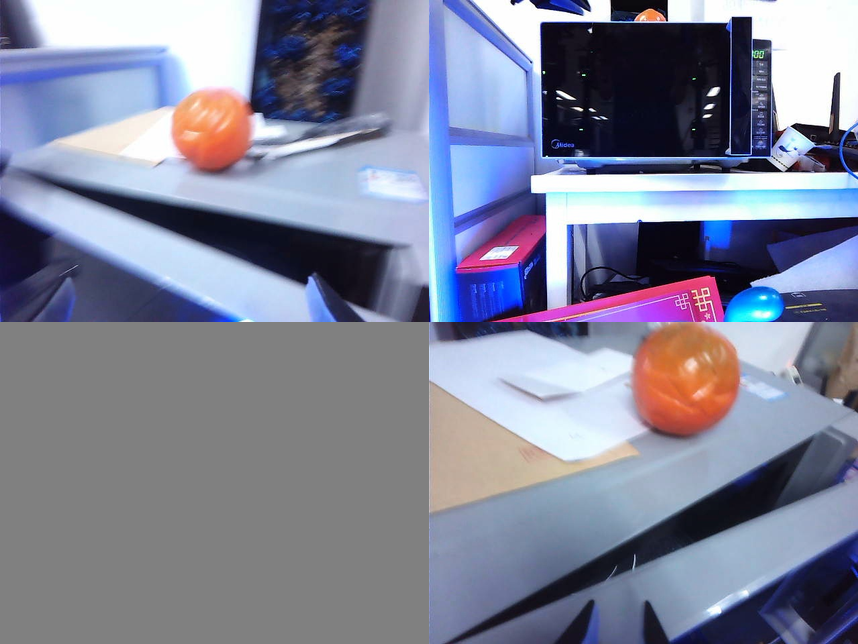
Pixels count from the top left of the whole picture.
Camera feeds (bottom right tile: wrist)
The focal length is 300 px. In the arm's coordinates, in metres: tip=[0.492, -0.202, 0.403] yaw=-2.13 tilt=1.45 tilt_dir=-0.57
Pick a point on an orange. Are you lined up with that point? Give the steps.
Orange: at (687, 377)
Spot straight below the gripper: (617, 628)
Gap right in the image ≈ 0.027 m
Gap up in the image ≈ 0.130 m
Image right, in the arm's axes = (cos(yaw), sin(yaw)) = (cos(-2.13), sin(-2.13)) = (-0.531, -0.848)
Image up, in the arm's axes = (-sin(yaw), cos(yaw)) = (0.848, -0.531)
Move = gap right × image right + gap up × image up = 0.027 × (-0.531, -0.848) + 0.130 × (0.848, -0.531) = (0.096, -0.092) m
New position = tip + move = (0.492, -0.202) + (0.096, -0.092) = (0.588, -0.294) m
Length of the move = √(0.096² + (-0.092)²) = 0.133 m
Lined up (within 0.02 m)? 0.133 ≥ 0.02, so no
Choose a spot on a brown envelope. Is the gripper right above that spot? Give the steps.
Brown envelope: at (483, 450)
Spot straight below the gripper: (617, 628)
Gap right in the image ≈ -0.085 m
Gap up in the image ≈ 0.096 m
Image right, in the arm's axes = (cos(yaw), sin(yaw)) = (cos(-2.13), sin(-2.13)) = (-0.531, -0.848)
Image up, in the arm's axes = (-sin(yaw), cos(yaw)) = (0.848, -0.531)
Move = gap right × image right + gap up × image up = -0.085 × (-0.531, -0.848) + 0.096 × (0.848, -0.531) = (0.127, 0.021) m
New position = tip + move = (0.492, -0.202) + (0.127, 0.021) = (0.619, -0.181) m
Length of the move = √(0.127² + 0.021²) = 0.129 m
Lined up (within 0.02 m)? 0.129 ≥ 0.02, so no
